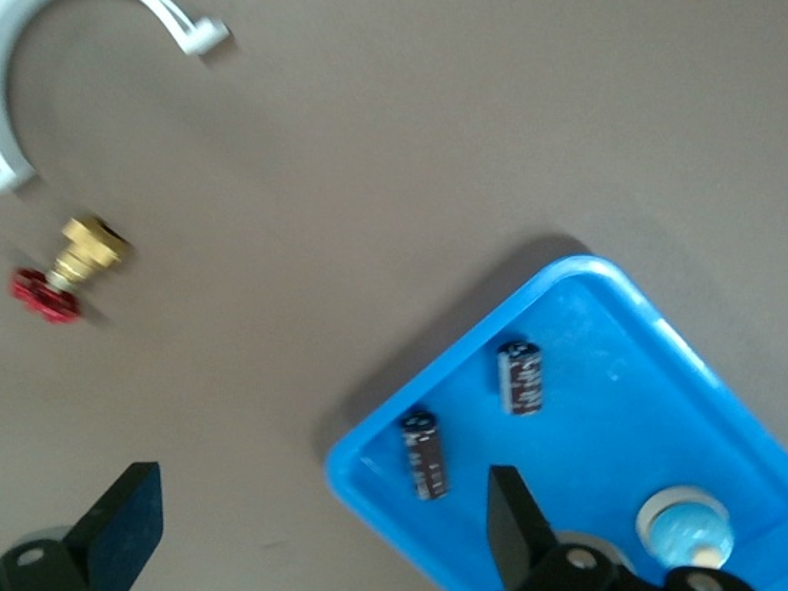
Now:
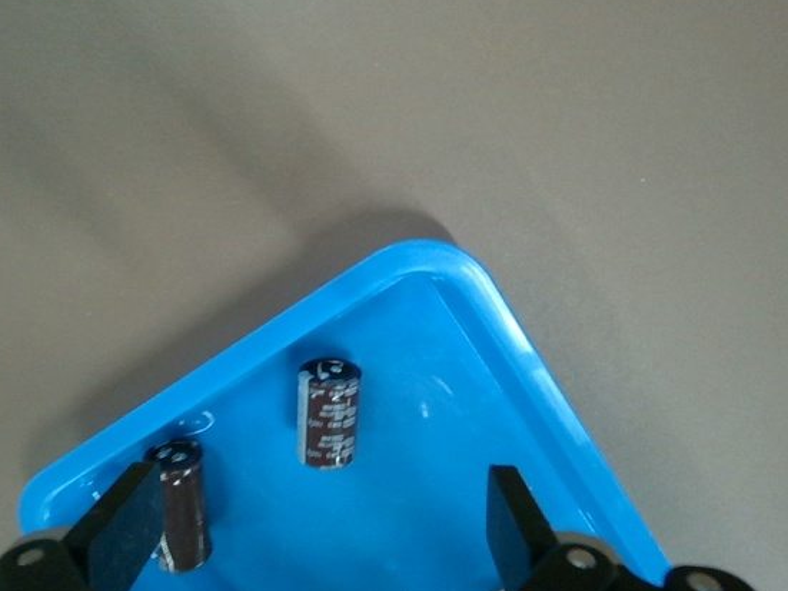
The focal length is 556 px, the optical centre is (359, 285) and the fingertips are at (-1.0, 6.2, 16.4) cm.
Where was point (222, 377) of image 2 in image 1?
[443, 370]
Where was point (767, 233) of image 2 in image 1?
out of view
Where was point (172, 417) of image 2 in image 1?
[413, 401]
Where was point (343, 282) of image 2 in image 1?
[525, 292]
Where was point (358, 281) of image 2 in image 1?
[534, 289]
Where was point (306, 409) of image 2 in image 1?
[508, 377]
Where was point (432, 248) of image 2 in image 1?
[580, 260]
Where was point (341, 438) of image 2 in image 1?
[533, 393]
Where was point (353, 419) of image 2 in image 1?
[540, 379]
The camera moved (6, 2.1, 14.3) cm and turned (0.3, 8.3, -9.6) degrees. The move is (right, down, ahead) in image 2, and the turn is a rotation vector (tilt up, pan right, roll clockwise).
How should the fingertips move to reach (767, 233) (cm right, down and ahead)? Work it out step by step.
Same point in image 1: out of view, so can't triangulate
Estimated depth ≈ 26.4 cm
Right of the camera ≈ 19.6 cm
Down from the camera ≈ -2.5 cm
From the fingertips = (right, down, depth) - fingertips = (19.6, -2.5, 26.4) - (-1.0, 6.2, 16.4) = (20.6, -8.7, 10.0) cm
Would closing now pinch that exact spot? no
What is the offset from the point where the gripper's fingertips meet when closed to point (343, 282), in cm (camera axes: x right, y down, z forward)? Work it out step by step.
Same point in image 1: (525, 292)
Lens distortion: small
Corrected for the turn = (525, 292) rotated by (-0.3, -8.3, 9.6) degrees = (437, 315)
Disparity in x = 437 - 343 = 94 px
Pixels from centre = 437 - 359 = 78 px
Depth = (focal length * move right - pixels from centre * move ahead) / disparity = (556 * 6 - 78 * 14.3) / 94 = (3336 - 1115.4) / 94 = 2220.6 / 94 = 23.6 cm
Right of the camera = (x - centre x) * depth / focal length = (343 - 359) * 23.6 / 556 = -0.7 cm
Down from the camera = (y - centre y) * depth / focal length = (282 - 285) * 23.6 / 556 = -0.1 cm
From the fingertips = (right, down, depth) - fingertips = (-0.7, -0.1, 23.6) - (-1.0, 6.2, 16.4) = (0.3, -6.3, 7.2) cm
Would closing now pinch that exact spot? no
